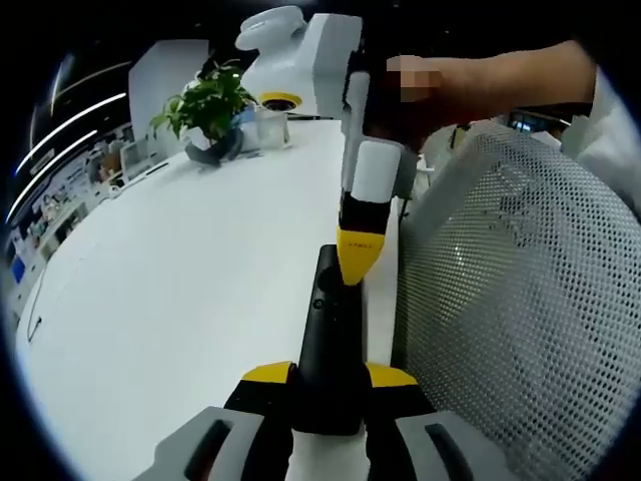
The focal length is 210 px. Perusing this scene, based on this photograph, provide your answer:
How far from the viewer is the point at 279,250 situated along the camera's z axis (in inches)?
8.45

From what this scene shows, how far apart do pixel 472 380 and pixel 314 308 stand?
11.0 centimetres

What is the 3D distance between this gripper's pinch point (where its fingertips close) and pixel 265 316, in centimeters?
5.9

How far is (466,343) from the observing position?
10.6 cm

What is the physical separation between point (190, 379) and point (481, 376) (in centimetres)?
19.0

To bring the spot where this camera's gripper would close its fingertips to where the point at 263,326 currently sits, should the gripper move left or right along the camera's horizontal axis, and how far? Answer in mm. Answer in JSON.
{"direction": "left", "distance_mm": 49}

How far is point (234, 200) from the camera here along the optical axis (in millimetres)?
305

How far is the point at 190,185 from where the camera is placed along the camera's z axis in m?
0.384

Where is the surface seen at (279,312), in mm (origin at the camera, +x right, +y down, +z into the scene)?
(-40, 43, 159)

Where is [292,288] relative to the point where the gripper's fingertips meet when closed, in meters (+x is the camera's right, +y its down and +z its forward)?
(-0.030, -0.024, 0.053)

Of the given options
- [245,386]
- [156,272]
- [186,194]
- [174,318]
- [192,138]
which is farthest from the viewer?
[192,138]

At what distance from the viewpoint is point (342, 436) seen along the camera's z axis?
9.1cm

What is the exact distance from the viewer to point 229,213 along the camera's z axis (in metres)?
0.275

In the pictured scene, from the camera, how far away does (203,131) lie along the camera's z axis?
464 mm

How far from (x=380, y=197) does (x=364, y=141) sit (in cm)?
2.9

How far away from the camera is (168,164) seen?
0.638 m

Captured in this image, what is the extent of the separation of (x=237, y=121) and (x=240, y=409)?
66.8cm

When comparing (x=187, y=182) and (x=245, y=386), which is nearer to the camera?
(x=245, y=386)

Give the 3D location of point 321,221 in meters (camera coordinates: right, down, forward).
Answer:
(-0.013, -0.043, 0.252)

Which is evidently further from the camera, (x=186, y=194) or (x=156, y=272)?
(x=186, y=194)

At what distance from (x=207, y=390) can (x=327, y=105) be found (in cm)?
20.5

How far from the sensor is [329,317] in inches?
5.05

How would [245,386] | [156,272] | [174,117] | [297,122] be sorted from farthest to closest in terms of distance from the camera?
[297,122]
[174,117]
[156,272]
[245,386]

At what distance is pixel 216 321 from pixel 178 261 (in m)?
0.112

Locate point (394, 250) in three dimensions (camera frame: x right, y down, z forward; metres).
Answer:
(0.064, -0.008, 0.212)

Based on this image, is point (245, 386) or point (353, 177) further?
point (353, 177)

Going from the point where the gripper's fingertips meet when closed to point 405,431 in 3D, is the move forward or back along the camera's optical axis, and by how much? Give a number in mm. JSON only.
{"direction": "back", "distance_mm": 77}
